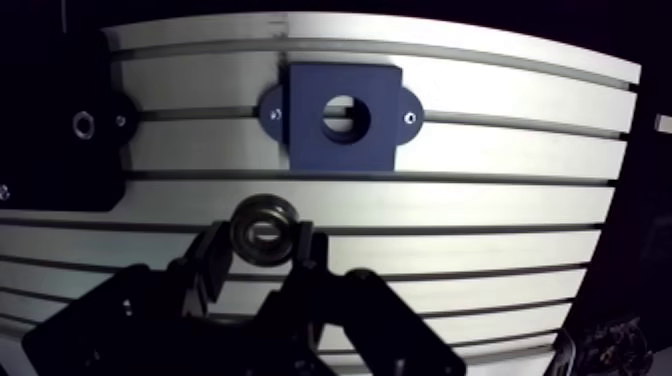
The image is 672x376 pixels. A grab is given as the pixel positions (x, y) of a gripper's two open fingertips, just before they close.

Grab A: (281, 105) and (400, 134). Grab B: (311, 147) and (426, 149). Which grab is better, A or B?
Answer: A

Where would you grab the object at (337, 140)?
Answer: [[281, 110], [403, 125]]

